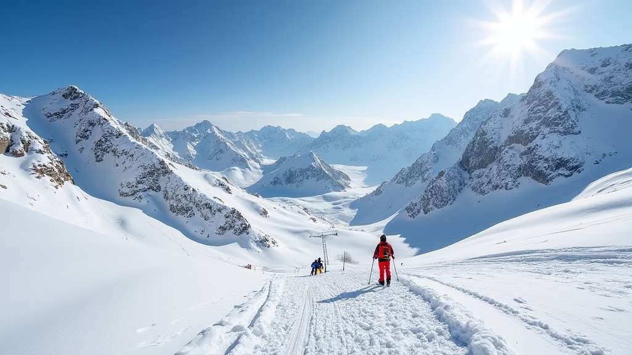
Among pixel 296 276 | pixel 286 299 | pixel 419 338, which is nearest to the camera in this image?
pixel 419 338

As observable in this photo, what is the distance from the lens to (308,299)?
1062cm

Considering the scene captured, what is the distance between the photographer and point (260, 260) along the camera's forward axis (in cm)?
7106

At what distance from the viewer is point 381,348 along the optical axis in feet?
18.5

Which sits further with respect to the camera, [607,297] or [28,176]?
[28,176]

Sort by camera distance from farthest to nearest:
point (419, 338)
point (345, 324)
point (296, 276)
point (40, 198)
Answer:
point (40, 198), point (296, 276), point (345, 324), point (419, 338)

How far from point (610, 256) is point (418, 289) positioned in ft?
27.9

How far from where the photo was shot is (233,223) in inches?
3113

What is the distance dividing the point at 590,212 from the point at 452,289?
34777 millimetres

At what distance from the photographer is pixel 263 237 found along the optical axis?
78.1m

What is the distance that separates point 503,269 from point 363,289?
25.6ft

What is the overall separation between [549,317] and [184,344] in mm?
7851

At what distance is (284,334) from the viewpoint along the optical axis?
6727 millimetres

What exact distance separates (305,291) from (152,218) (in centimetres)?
8046

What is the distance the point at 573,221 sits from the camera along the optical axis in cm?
2928

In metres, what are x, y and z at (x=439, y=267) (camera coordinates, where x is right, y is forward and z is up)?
(9.23, 19.97, -6.73)

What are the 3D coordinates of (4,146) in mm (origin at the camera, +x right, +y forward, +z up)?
(-77162, 65875, 7556)

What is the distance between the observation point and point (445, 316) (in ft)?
21.4

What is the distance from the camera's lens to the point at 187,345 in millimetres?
5504

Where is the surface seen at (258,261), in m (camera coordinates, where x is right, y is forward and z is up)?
(-15.21, 70.19, -22.20)

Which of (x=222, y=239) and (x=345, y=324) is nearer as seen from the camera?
(x=345, y=324)

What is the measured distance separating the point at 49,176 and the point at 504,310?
92.7 meters
